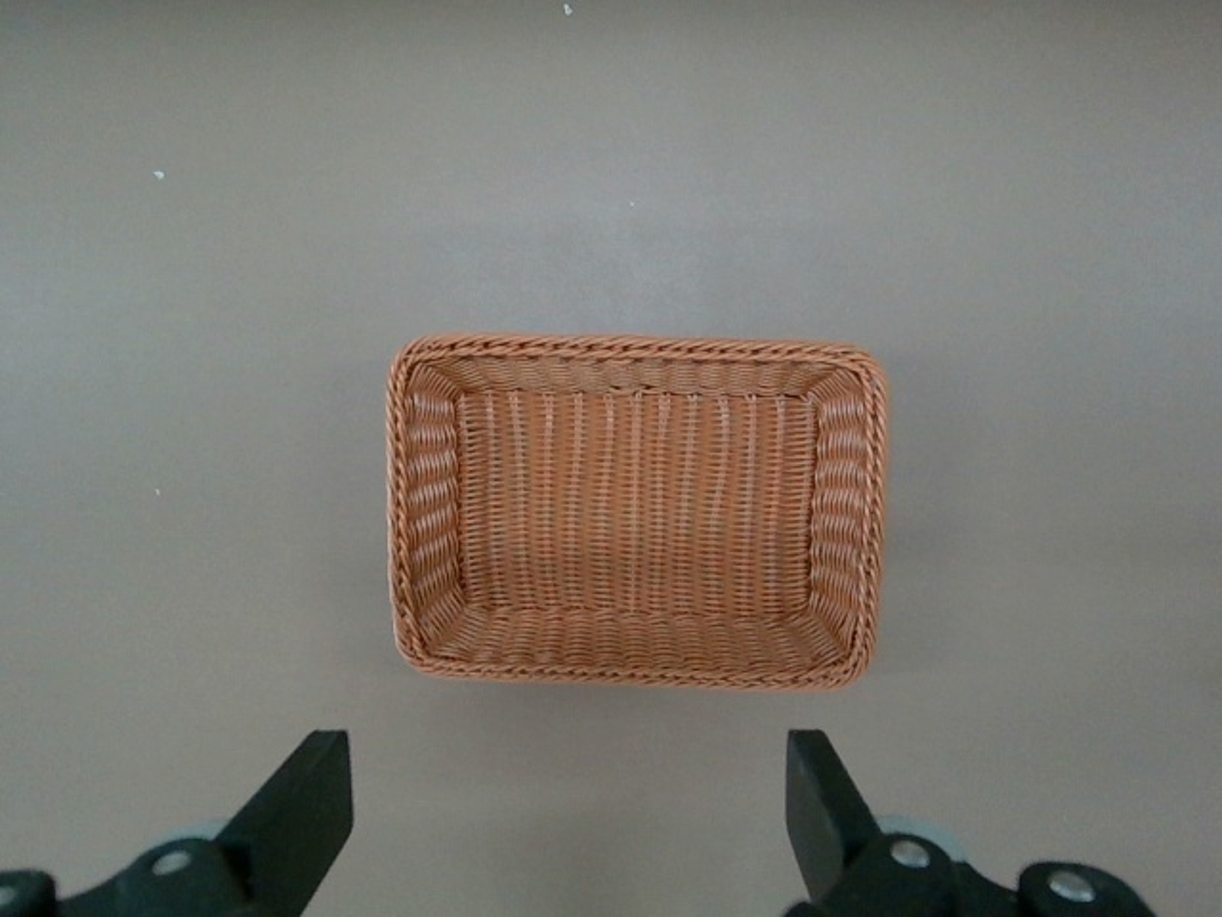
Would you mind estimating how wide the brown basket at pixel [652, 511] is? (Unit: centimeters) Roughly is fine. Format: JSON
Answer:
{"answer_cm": 34}
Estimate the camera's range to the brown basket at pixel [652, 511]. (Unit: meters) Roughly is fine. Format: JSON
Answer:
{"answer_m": 0.57}
